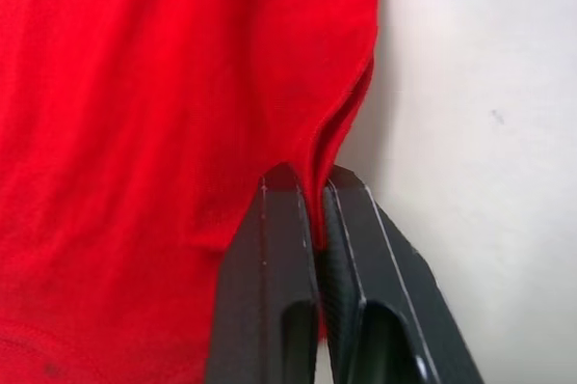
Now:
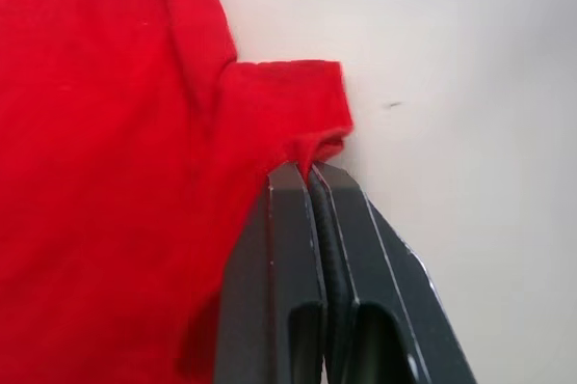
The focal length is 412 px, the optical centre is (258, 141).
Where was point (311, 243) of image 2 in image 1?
on the gripper
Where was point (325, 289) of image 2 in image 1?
on the gripper
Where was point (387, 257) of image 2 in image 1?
on the gripper
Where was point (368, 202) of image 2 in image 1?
on the gripper
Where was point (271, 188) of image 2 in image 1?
on the gripper
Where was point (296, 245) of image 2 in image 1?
on the gripper
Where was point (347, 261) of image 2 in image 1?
on the gripper
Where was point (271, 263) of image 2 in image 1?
on the gripper
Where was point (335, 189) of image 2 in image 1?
on the gripper
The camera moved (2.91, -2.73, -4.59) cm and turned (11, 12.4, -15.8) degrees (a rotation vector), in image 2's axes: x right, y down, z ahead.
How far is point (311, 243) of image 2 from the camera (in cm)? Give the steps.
In image 1: it moves with the camera, so can't triangulate
Depth ~ 6.5 cm
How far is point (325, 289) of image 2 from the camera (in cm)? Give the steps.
In image 1: it moves with the camera, so can't triangulate
Depth ~ 6.2 cm
